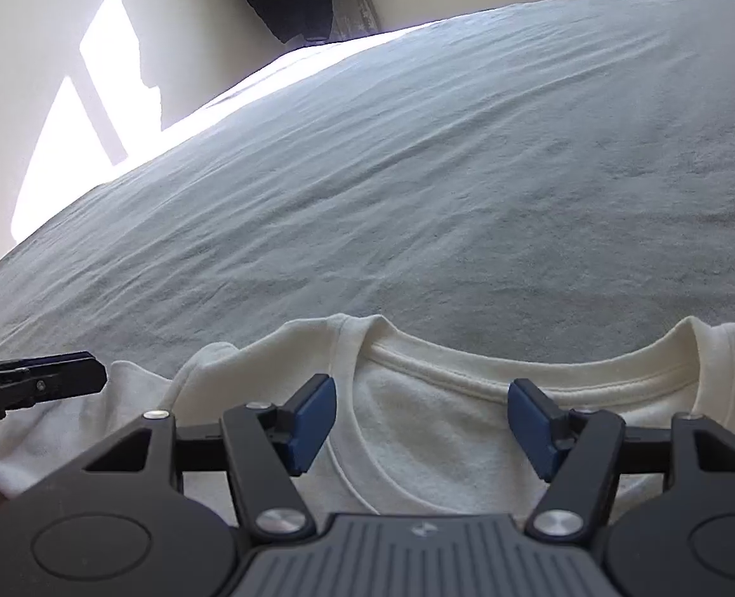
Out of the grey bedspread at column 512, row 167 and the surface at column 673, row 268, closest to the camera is the surface at column 673, row 268.
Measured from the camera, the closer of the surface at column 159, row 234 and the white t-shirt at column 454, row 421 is the white t-shirt at column 454, row 421.
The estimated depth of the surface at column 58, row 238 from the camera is 71.3 cm.
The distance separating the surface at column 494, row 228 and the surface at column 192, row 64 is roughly 203.6 cm.
